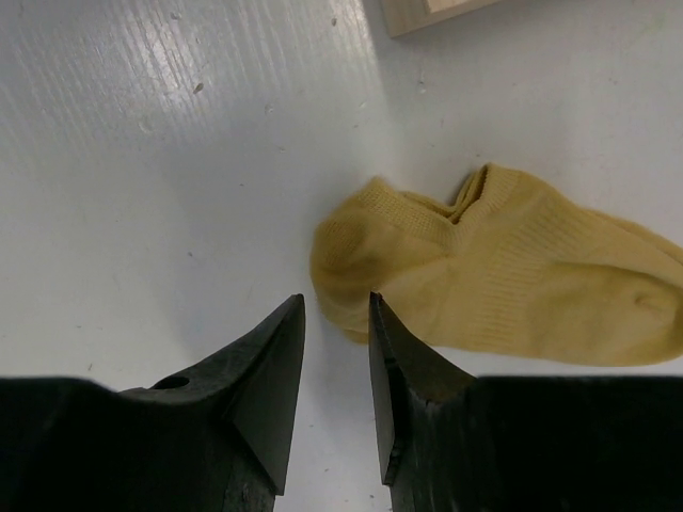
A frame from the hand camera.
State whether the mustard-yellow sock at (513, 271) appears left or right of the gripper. Looks like right.
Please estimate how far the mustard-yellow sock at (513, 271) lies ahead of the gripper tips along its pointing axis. The mustard-yellow sock at (513, 271): 2.0 cm.
